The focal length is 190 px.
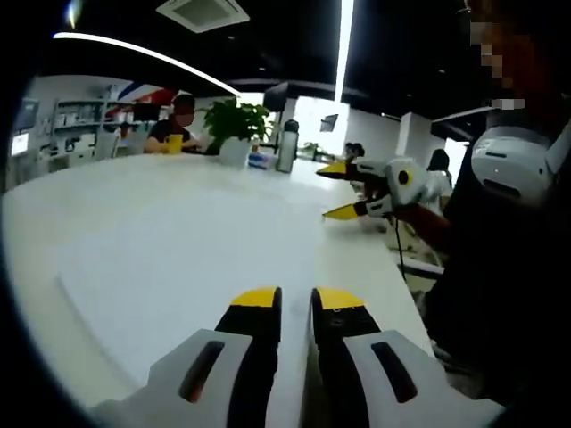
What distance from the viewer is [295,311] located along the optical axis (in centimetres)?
13.1

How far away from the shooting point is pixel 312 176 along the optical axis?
85.4cm

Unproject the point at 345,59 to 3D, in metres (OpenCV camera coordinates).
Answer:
(0.864, -2.506, 2.340)

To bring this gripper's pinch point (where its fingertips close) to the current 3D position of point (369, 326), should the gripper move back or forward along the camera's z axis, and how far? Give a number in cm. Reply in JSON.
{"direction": "back", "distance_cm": 6.4}

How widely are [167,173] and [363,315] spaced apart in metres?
0.610

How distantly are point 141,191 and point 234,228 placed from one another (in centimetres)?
25.8

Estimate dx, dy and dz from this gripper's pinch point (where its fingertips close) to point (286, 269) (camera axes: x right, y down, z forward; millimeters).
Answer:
(-5, 10, 57)

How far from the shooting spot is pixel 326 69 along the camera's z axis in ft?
11.239

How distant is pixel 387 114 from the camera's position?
4717 mm

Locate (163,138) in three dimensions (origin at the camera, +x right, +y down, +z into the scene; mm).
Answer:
(-840, -451, 940)

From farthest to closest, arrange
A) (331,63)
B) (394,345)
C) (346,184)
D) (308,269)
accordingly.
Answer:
(331,63), (346,184), (308,269), (394,345)

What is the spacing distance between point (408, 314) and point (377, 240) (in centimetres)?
16.7

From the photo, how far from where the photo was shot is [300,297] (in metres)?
0.147

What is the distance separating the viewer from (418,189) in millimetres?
236

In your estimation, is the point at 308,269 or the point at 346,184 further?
the point at 346,184

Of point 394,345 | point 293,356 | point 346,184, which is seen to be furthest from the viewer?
point 346,184

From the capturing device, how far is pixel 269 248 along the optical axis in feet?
0.700

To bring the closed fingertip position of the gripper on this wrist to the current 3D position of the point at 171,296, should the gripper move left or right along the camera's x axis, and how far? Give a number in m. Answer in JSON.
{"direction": "left", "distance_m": 0.090}

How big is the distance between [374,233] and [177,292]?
0.311 metres

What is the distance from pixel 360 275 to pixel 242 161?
0.756 meters

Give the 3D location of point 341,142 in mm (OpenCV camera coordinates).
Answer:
(1380, -1950, 5177)

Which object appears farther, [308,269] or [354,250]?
[354,250]

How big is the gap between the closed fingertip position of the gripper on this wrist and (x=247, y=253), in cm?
8.4

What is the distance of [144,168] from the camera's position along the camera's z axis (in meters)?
0.498

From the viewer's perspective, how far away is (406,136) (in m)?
4.171

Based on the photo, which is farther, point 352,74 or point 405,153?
point 405,153

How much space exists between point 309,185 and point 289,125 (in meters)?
0.316
